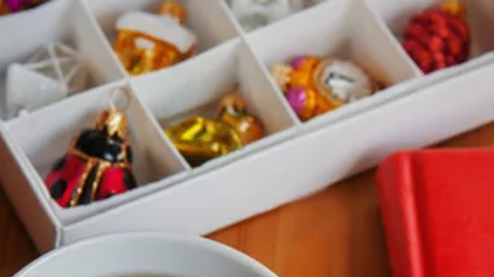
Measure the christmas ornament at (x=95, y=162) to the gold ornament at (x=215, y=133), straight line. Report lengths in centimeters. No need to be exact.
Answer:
~5 cm.
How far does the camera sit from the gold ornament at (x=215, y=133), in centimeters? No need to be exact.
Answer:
~60 cm.
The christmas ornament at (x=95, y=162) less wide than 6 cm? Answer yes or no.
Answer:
Yes.
